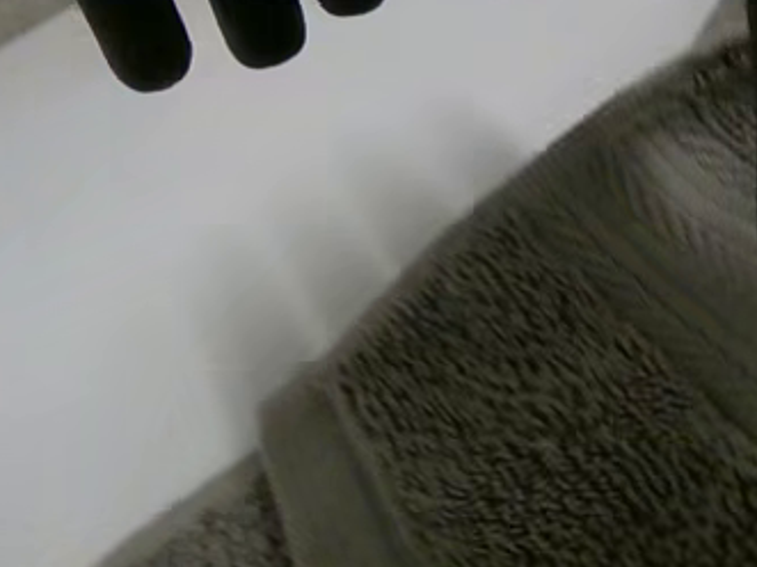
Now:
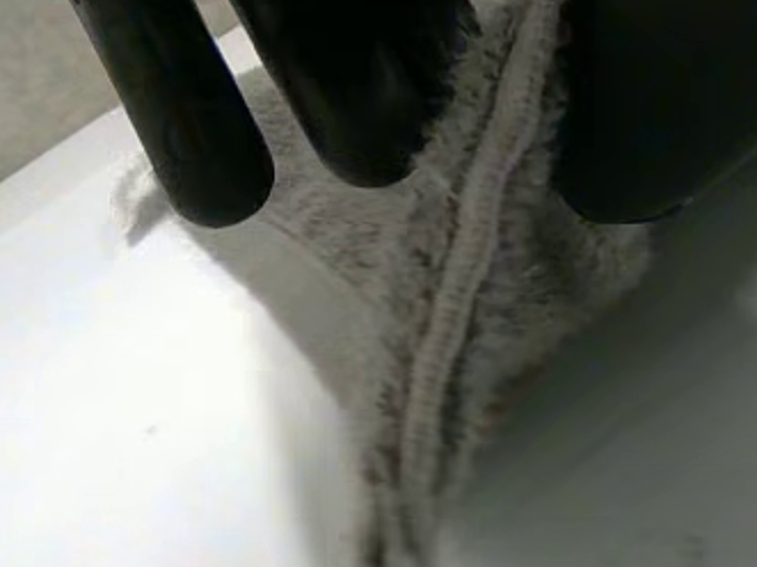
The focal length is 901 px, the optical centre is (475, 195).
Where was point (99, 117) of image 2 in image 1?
out of view
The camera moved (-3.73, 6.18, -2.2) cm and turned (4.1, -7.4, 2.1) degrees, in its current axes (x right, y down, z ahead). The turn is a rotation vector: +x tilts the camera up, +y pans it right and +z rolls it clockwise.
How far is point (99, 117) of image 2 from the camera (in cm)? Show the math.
Same point in image 1: out of view, so can't triangulate
Estimated depth ≈ 62.2 cm
